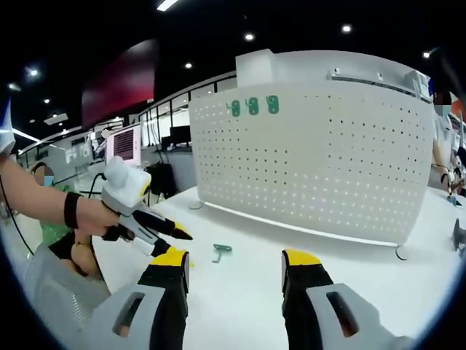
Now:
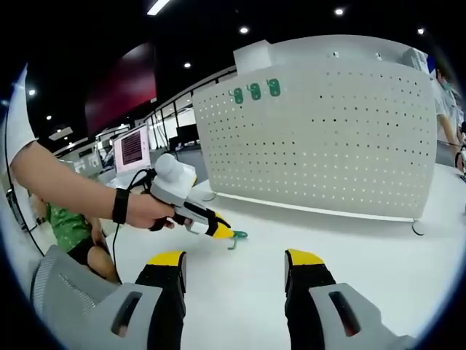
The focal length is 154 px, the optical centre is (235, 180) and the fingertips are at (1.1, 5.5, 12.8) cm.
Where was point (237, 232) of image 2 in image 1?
[222, 245]
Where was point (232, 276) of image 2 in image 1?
[216, 289]
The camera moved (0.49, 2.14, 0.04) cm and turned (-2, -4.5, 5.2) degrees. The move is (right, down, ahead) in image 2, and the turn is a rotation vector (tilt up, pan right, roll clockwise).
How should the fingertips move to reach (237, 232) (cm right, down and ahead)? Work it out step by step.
In image 1: (222, 245)
Lens distortion: small
Without the rotation = (222, 245) rotated by (2, 4.5, -5.2) degrees = (240, 239)
Disparity in y = 239 - 232 = 7 px, too small to triangulate
Depth ≈ 32.6 cm
Right of the camera ≈ 0.5 cm
Down from the camera ≈ 11.4 cm
Offset = (right, down, depth) - fingertips = (0.5, 11.4, 32.6) - (1.1, 5.5, 12.8) = (-0.6, 5.9, 19.8) cm
Between the fingers? no
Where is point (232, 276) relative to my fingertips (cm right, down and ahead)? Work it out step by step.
In image 1: (216, 289)
Lens distortion: too large to triangulate
Depth ≈ 23.4 cm
Right of the camera ≈ -0.5 cm
Down from the camera ≈ 17.0 cm
Offset = (right, down, depth) - fingertips = (-0.5, 17.0, 23.4) - (1.1, 5.5, 12.8) = (-1.6, 11.5, 10.6) cm
Between the fingers? no
